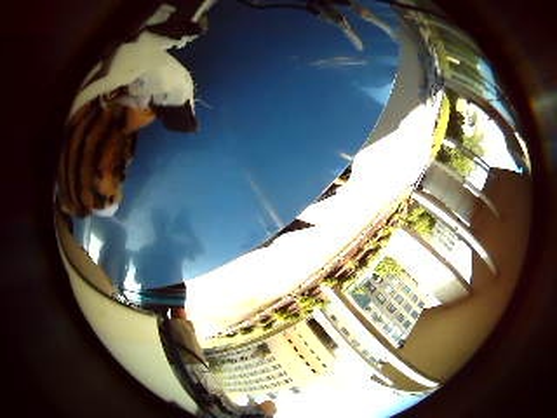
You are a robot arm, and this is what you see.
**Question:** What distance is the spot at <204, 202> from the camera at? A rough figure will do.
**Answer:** About 5 in.

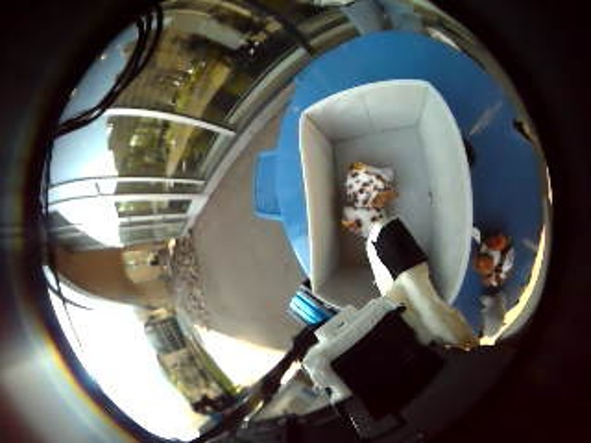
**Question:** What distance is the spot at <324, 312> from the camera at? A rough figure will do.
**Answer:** About 17 in.

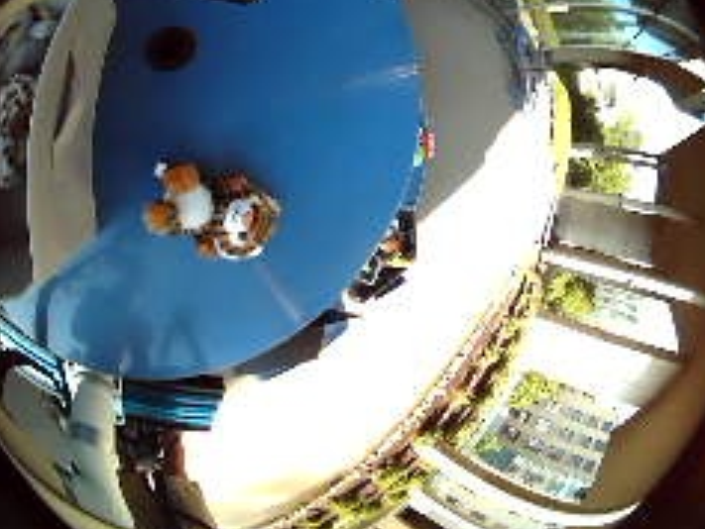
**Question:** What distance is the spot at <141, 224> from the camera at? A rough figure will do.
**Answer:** About 9 in.

